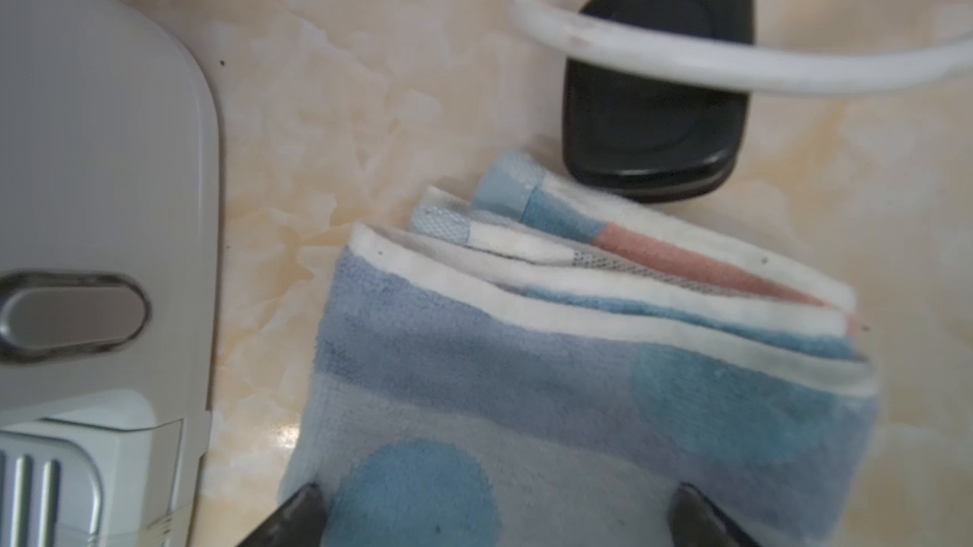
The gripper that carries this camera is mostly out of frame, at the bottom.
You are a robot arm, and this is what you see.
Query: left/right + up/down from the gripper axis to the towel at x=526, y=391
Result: 7 mm to the right, 23 mm up
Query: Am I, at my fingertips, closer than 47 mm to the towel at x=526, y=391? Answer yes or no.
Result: yes
